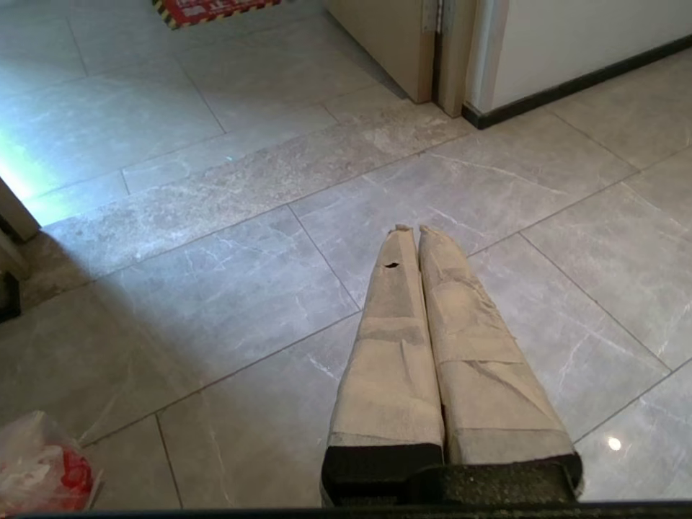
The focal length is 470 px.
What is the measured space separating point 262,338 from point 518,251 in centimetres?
56.7

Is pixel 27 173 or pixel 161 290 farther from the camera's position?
pixel 27 173

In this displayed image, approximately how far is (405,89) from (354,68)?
251 mm

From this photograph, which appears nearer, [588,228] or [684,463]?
[684,463]

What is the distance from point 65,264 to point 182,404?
484 mm

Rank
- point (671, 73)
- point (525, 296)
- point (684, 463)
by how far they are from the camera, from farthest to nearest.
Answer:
1. point (671, 73)
2. point (525, 296)
3. point (684, 463)

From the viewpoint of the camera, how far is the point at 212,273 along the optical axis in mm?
1028

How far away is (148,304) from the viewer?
0.99 meters

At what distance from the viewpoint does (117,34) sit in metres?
1.94

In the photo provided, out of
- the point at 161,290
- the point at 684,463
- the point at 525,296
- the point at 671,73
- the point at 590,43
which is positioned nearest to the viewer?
the point at 684,463

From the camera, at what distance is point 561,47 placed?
1252 millimetres

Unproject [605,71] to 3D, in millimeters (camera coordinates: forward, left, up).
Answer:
(1411, -804, 583)

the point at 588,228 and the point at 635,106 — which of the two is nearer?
the point at 588,228

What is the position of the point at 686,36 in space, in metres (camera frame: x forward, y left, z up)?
(1.496, -1.134, 0.744)

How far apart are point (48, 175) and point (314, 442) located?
3.504 ft

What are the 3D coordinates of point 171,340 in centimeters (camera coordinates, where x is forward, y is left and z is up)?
(92.0, 33.4, -15.7)

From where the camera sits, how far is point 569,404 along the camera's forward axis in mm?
768

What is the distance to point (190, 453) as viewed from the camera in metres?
0.77

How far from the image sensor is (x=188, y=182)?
49.18 inches

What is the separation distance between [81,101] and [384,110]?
988 millimetres

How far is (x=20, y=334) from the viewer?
3.155ft

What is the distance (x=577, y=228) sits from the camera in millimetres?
1032

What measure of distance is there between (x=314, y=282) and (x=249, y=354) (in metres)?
0.20
